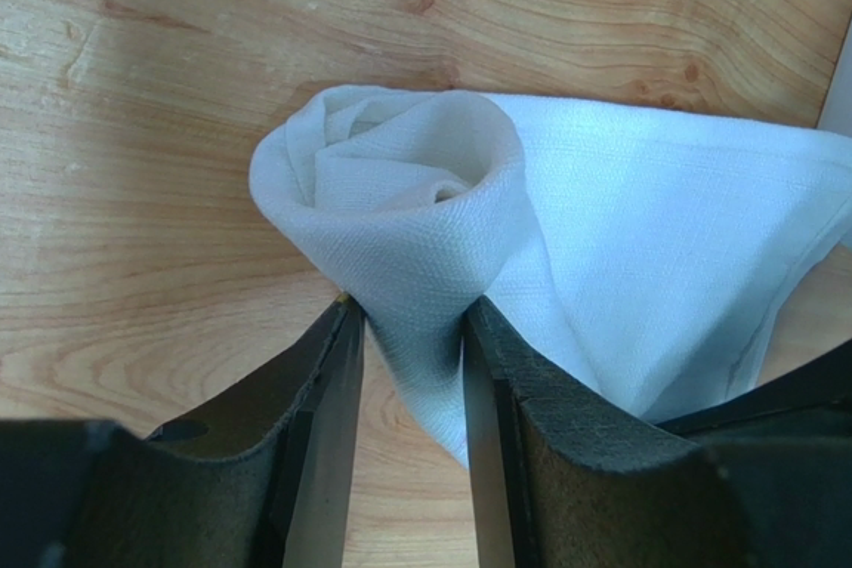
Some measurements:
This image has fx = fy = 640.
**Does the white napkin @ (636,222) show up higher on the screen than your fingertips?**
Yes.

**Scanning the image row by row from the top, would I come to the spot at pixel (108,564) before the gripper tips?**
No.

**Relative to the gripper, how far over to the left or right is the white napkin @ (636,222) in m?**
Just about 0.068 m right.

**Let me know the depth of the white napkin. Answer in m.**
Close to 0.195 m.

